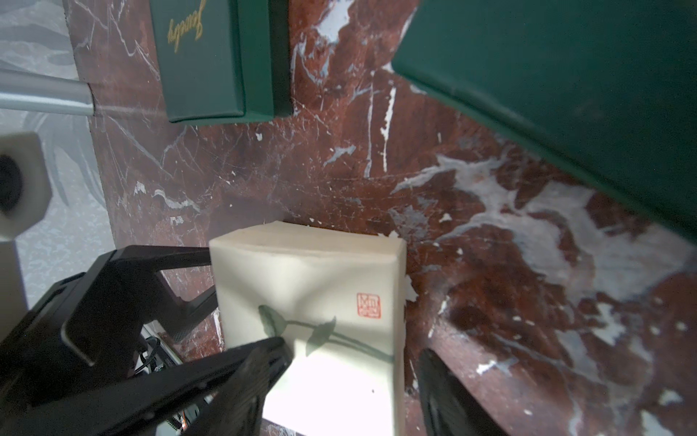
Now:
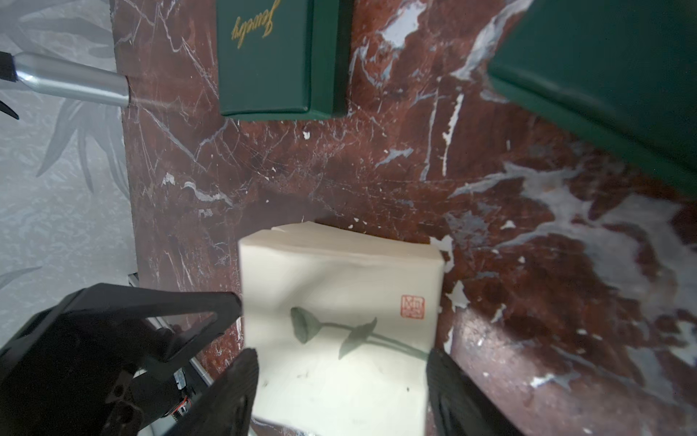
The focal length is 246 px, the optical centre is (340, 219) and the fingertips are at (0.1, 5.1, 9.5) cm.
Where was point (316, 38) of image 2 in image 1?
[246, 39]
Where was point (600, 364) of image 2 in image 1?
[534, 348]
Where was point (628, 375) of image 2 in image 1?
[559, 358]
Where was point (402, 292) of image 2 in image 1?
[357, 290]
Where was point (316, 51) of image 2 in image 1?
[247, 52]
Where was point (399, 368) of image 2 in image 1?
[361, 369]
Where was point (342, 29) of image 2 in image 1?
[277, 26]
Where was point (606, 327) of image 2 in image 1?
[537, 313]
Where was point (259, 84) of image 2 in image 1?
[198, 89]
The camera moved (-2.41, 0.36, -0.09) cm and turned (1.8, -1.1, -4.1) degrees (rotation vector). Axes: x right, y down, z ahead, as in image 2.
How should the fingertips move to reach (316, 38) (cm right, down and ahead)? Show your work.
Same point in image 1: (246, 39)
Lens distortion: small
Corrected for the turn = (246, 39) rotated by (-1.8, 1.1, 4.1) degrees = (266, 46)
Disparity in x = 266 - 316 = -50 px
Pixels from centre = 266 - 340 = -74 px
Depth = (focal length · move right - pixels from centre · move ahead) / disparity = (246 · (-2.41) - (-74) · (-0.09)) / (-50) = (-592.86 - 6.66) / (-50) = -599.52 / (-50) = 12.0 cm
Right of the camera ≈ -1.1 cm
Down from the camera ≈ -8.2 cm
Offset = (right, down, depth) - fingertips = (-1.1, -8.2, 12.0) - (0.1, 5.1, 9.5) = (-1.2, -13.3, 2.5) cm
Is that point where the fingertips would close? no
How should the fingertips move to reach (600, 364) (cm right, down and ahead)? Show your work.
Same point in image 1: (534, 348)
Lens distortion: small
Corrected for the turn = (534, 348) rotated by (-1.8, 1.1, 4.1) degrees = (535, 374)
Disparity in x = 535 - 600 = -65 px
Pixels from centre = 535 - 340 = 195 px
Depth = (focal length · move right - pixels from centre · move ahead) / disparity = (246 · (-2.41) - 195 · (-0.09)) / (-65) = (-592.86 - (-17.55)) / (-65) = -575.31 / (-65) = 8.9 cm
Right of the camera ≈ 9.5 cm
Down from the camera ≈ 4.9 cm
Offset = (right, down, depth) - fingertips = (9.5, 4.9, 8.9) - (0.1, 5.1, 9.5) = (9.4, -0.2, -0.6) cm
Is that point where the fingertips would close? no
